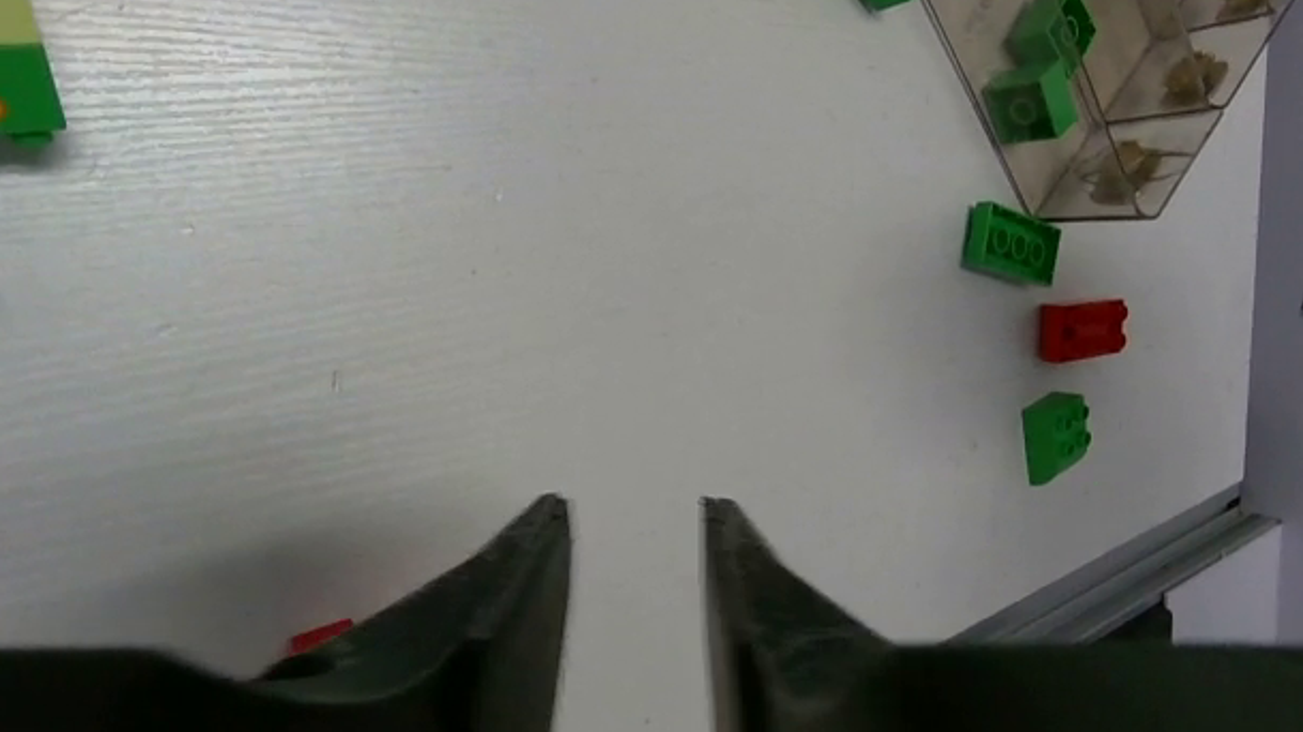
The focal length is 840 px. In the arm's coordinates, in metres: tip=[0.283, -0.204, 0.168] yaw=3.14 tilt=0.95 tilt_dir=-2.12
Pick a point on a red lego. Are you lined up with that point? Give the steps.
Red lego: pixel (1083, 328)
Where the gripper would land if lowered straight down: (375, 426)
Gap right in the image: about 0.378 m
Gap up in the image: about 0.031 m
Image right, in the arm's axes = (cos(yaw), sin(yaw)) = (cos(3.14), sin(3.14)) = (-1.000, 0.002)
Image up, in the arm's axes = (-sin(yaw), cos(yaw)) = (-0.002, -1.000)
Move = gap right * image right + gap up * image up = 0.378 * (-1.000, 0.002) + 0.031 * (-0.002, -1.000) = (-0.378, -0.030) m
Goal = tip + move = (0.283, -0.204) + (-0.378, -0.030) = (-0.095, -0.234) m
Length of the move = sqrt((-0.378)^2 + (-0.030)^2) = 0.379 m
Lined up (within 0.02 m)? 0.379 >= 0.02, so no
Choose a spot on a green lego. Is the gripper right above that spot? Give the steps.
Green lego: pixel (1055, 422)
Where the gripper would land if lowered straight down: (375, 426)
Gap right in the image: about 0.361 m
Gap up in the image: about -0.021 m
Image right, in the arm's axes = (cos(yaw), sin(yaw)) = (cos(3.14), sin(3.14)) = (-1.000, 0.002)
Image up, in the arm's axes = (-sin(yaw), cos(yaw)) = (-0.002, -1.000)
Move = gap right * image right + gap up * image up = 0.361 * (-1.000, 0.002) + (-0.021) * (-0.002, -1.000) = (-0.361, 0.022) m
Goal = tip + move = (0.283, -0.204) + (-0.361, 0.022) = (-0.078, -0.182) m
Length of the move = sqrt((-0.361)^2 + 0.022^2) = 0.362 m
Lined up (within 0.02 m)? 0.362 >= 0.02, so no
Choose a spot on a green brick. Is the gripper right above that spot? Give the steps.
Green brick: pixel (1008, 242)
Where the gripper would land if lowered straight down: (375, 426)
Gap right in the image: about 0.316 m
Gap up in the image: about 0.075 m
Image right, in the arm's axes = (cos(yaw), sin(yaw)) = (cos(3.14), sin(3.14)) = (-1.000, 0.002)
Image up, in the arm's axes = (-sin(yaw), cos(yaw)) = (-0.002, -1.000)
Move = gap right * image right + gap up * image up = 0.316 * (-1.000, 0.002) + 0.075 * (-0.002, -1.000) = (-0.316, -0.074) m
Goal = tip + move = (0.283, -0.204) + (-0.316, -0.074) = (-0.033, -0.278) m
Length of the move = sqrt((-0.316)^2 + (-0.074)^2) = 0.325 m
Lined up (within 0.02 m)? 0.325 >= 0.02, so no
